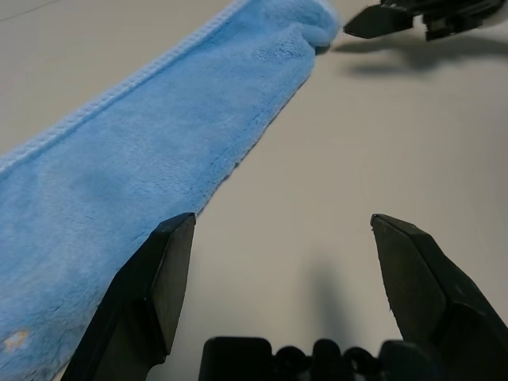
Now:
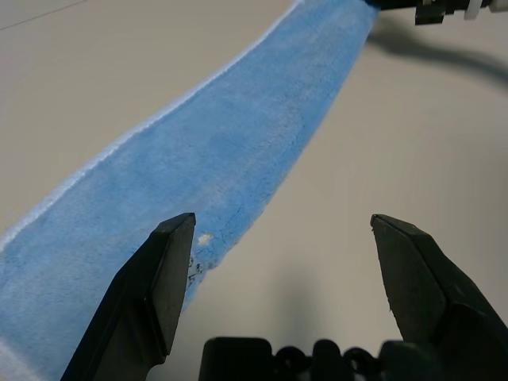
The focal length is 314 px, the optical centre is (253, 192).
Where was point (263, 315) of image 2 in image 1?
[271, 329]
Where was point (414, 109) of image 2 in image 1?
[418, 90]
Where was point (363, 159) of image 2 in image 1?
[369, 146]
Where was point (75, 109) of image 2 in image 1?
[49, 113]
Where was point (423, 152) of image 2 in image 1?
[433, 133]
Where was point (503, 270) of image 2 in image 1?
out of view
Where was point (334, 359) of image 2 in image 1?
on the gripper
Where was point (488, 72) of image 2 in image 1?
[493, 46]
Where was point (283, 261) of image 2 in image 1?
[290, 265]
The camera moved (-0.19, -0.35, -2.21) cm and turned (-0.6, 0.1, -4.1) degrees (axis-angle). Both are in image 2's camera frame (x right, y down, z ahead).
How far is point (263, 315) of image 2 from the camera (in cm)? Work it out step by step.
Match in image 1: (271, 329)
Lens distortion: small
Corrected for the turn = (271, 329) rotated by (0.6, -0.1, 4.1) degrees = (261, 326)
Shift in y = 326 - 315 = 11 px
Pixels from centre = 326 - 192 = 134 px
Depth = (focal length * move down - pixels from centre * move ahead) / shift = (314 * (-0.35) - 134 * (-2.21)) / 11 = (-109.9 - (-296.14)) / 11 = 186.24 / 11 = 16.9 cm
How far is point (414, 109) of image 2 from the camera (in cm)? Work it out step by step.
Match in image 1: (418, 90)
Lens distortion: small
Corrected for the turn = (418, 90) rotated by (0.6, -0.1, 4.1) degrees = (425, 99)
Shift in x = 425 - 414 = 11 px
Pixels from centre = 425 - 253 = 172 px
Depth = (focal length * move right - pixels from centre * move ahead) / shift = (314 * (-0.19) - 172 * (-2.21)) / 11 = (-59.66 - (-380.12)) / 11 = 320.46 / 11 = 29.1 cm
